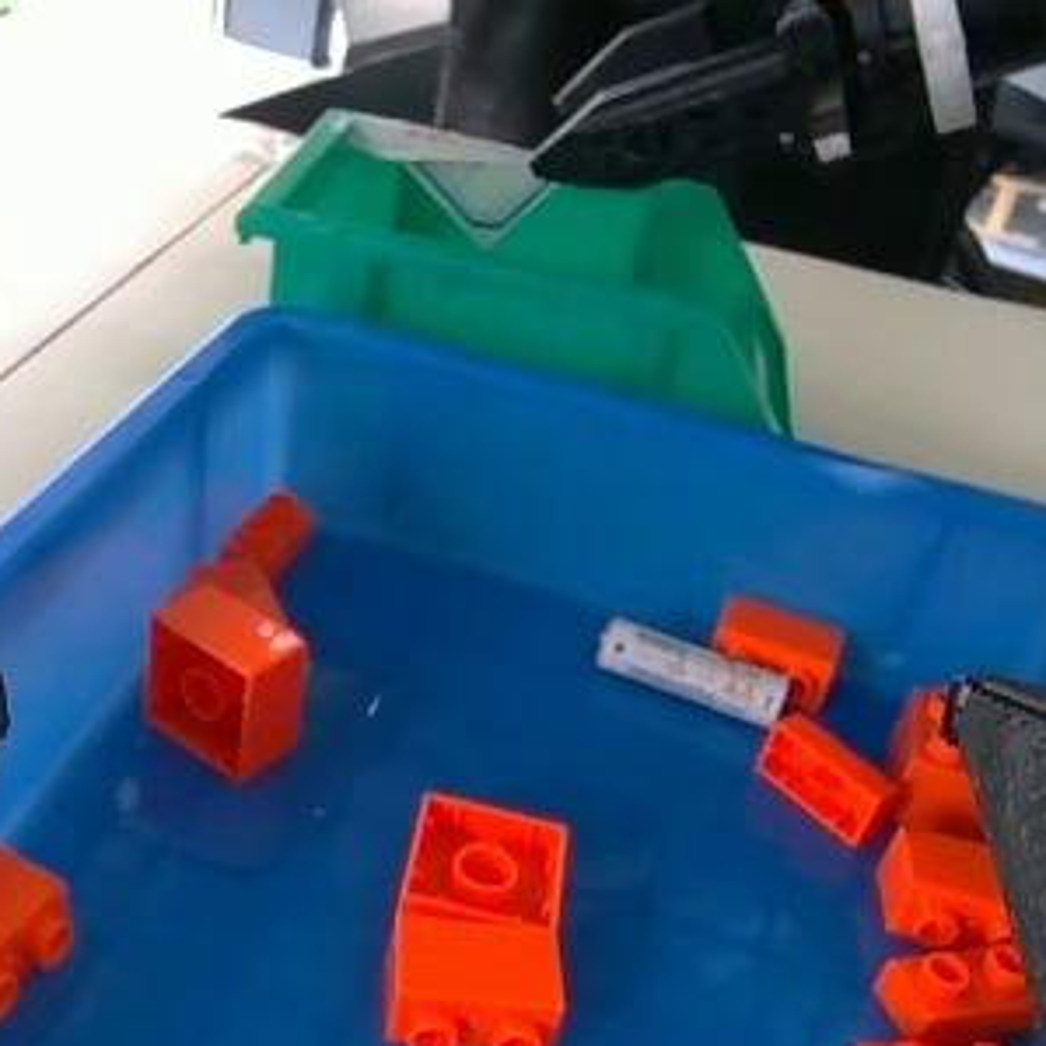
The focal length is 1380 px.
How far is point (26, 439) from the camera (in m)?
0.41
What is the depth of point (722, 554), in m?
0.35
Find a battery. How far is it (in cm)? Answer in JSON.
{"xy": [690, 673], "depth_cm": 33.2}
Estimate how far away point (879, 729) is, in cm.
33.7
